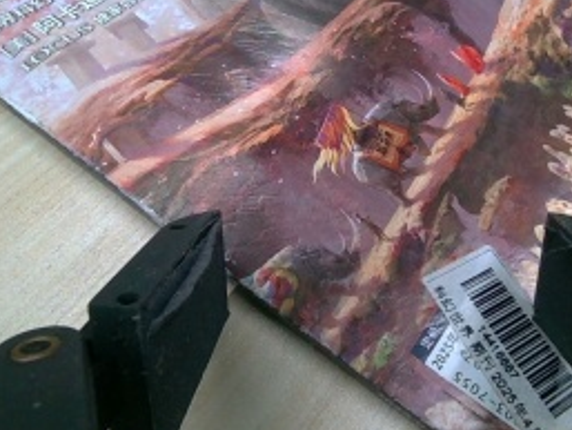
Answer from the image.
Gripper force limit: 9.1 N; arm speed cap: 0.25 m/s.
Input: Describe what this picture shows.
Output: A magazine with a colorful fantasy-style illustrated cover and a barcode label lies on a pale wooden surface, with black gripper fingers in the foreground.
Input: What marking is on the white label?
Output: It has a barcode of black stripes with printed text and numbers beside it.
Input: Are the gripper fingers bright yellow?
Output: No, they are black.
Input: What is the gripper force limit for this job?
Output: 9.1 N
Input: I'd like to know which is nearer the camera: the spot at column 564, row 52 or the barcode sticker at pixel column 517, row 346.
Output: barcode sticker at pixel column 517, row 346
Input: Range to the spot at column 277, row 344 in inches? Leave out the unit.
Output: 4.1
